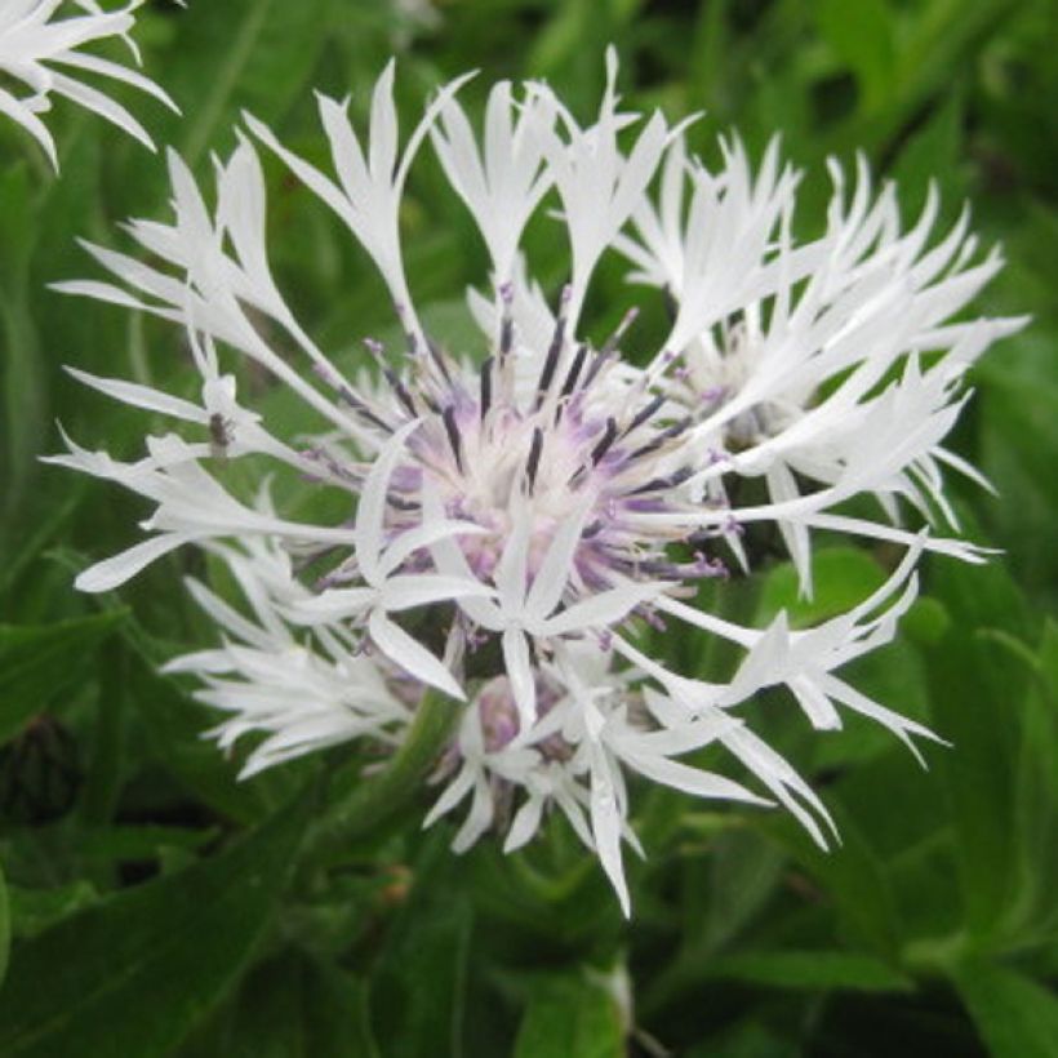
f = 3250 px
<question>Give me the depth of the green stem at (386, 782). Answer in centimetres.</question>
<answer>The green stem at (386, 782) sits about 21.3 cm away.</answer>
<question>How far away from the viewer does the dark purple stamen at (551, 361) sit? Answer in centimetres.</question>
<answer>Maybe 21.1 cm.</answer>
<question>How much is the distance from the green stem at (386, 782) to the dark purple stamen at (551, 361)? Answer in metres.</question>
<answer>Around 0.030 m, point to point.</answer>
